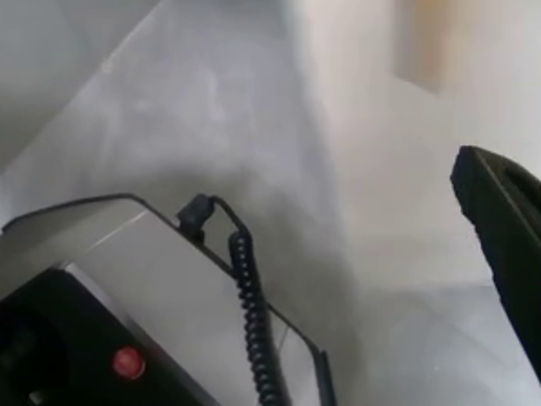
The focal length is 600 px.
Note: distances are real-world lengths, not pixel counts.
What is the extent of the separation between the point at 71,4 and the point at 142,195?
302mm

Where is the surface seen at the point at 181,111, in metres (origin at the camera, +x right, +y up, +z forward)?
(-0.132, 0.134, 0.863)

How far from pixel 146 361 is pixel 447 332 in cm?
32.6

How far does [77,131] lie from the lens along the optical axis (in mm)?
900

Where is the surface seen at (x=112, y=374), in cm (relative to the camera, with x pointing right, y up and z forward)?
(-15.7, -16.9, 57.9)

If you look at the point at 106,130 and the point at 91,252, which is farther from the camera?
the point at 106,130

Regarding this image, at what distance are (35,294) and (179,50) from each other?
45.0 centimetres

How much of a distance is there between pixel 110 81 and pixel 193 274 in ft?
1.446

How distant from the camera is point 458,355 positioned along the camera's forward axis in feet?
2.206

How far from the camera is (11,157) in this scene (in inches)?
36.19

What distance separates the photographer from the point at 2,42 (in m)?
0.785

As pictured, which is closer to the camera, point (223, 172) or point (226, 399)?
point (226, 399)

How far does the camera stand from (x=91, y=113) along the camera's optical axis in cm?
90.6

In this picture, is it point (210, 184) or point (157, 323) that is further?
point (210, 184)

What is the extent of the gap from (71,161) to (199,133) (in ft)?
0.678

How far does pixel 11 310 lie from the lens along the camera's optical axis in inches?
24.58

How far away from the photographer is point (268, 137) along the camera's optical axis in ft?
2.667

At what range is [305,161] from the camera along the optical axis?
78.9cm

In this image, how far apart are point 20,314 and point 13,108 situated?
1.266ft

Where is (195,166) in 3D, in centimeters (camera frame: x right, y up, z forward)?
(-10.6, 5.1, 82.5)

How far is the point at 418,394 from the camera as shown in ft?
2.198
